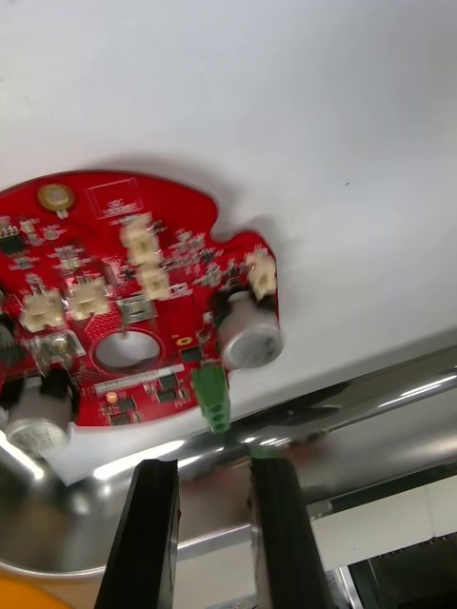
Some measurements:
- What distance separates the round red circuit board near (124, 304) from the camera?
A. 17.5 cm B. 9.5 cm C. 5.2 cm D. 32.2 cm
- B. 9.5 cm
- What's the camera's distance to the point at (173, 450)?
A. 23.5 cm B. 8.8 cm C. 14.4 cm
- C. 14.4 cm
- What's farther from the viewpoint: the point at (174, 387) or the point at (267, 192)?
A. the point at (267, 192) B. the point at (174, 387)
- B. the point at (174, 387)
